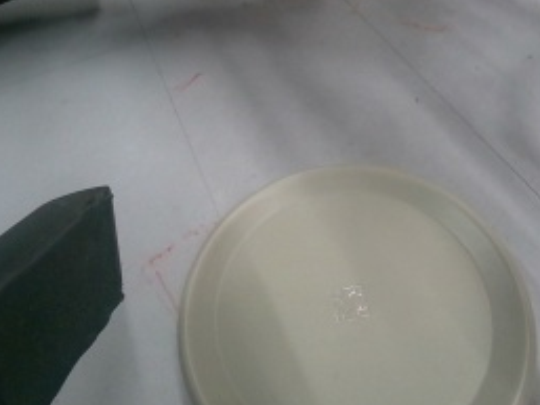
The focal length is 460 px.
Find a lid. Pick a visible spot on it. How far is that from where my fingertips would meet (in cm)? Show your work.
Where the fingertips would meet: at (333, 202), depth ~ 11.2 cm
Lid: at (358, 303), depth ~ 12.1 cm
Ahead = object depth - fingertip depth = 12.1 - 11.2 = 0.9 cm
Right of the fingertips ~ 0.7 cm
Down from the fingertips ~ 2.7 cm
Straight-line distance = sqrt(ahead**2 + right**2 + down**2) = sqrt(0.9**2 + 0.7**2 + 2.7**2) = 2.9 cm
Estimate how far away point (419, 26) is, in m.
0.20
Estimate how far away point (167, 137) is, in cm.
17.2
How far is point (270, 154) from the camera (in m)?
0.16
